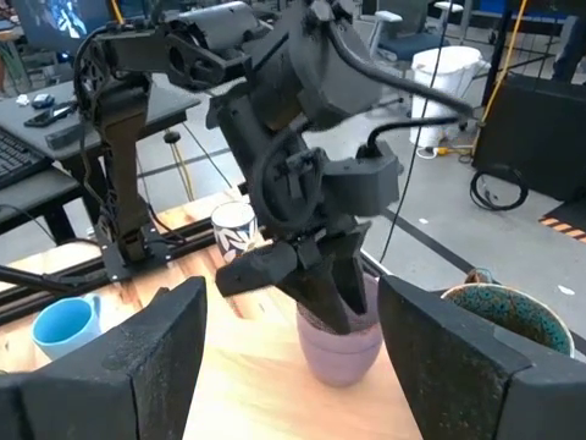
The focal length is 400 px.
lateral move to align with the lilac mug at (336, 340) - 2.2 in to the right
the lilac mug at (336, 340) above/below tool axis (wrist cam) - 6.3 in down
